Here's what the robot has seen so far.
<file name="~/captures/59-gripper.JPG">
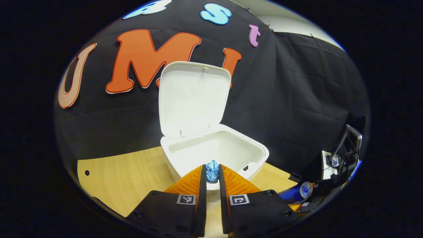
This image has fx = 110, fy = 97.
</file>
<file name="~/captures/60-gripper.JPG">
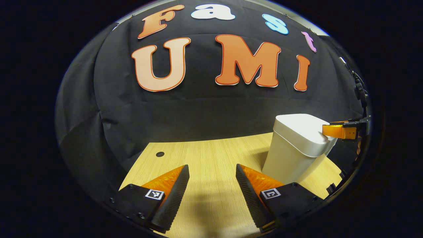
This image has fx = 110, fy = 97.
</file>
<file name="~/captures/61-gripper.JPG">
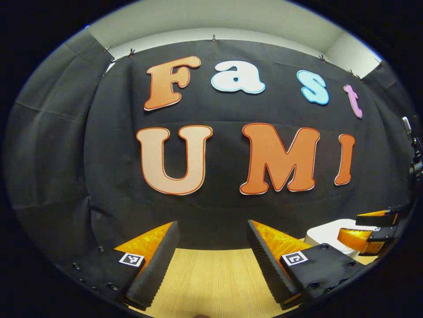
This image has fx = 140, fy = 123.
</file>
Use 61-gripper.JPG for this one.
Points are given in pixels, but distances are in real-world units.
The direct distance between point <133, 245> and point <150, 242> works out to 1.5 cm.
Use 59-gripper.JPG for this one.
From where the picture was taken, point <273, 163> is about 72.3 cm away.
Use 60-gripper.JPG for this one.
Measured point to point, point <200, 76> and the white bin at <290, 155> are 52.9 cm apart.
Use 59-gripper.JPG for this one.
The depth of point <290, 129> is 63.2 cm.
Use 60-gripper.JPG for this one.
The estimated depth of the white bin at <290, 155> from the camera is 23.2 cm.
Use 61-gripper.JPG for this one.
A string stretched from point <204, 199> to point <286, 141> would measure 41.1 cm.
